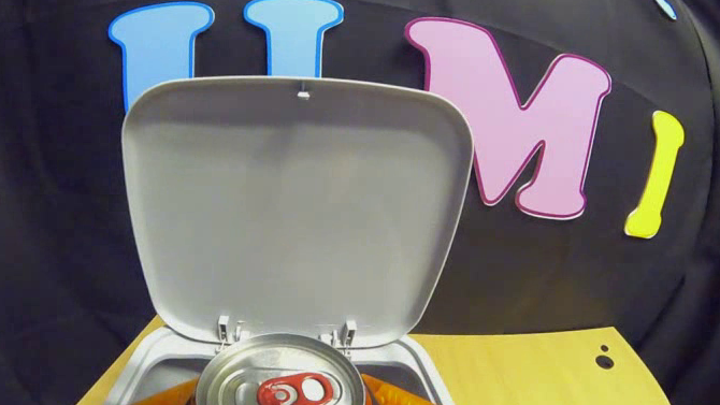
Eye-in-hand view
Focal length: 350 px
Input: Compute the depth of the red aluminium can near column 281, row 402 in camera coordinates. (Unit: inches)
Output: Roughly 3.7 inches from the viewpoint.
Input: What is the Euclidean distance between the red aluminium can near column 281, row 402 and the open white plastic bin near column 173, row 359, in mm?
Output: About 152 millimeters apart.
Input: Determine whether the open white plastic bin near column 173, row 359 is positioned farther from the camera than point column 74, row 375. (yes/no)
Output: no
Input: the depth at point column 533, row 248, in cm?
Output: Estimated at 55.3 centimeters.
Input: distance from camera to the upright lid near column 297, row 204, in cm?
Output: That's 18.9 centimeters.
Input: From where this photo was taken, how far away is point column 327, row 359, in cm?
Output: Its depth is about 11.4 centimeters.
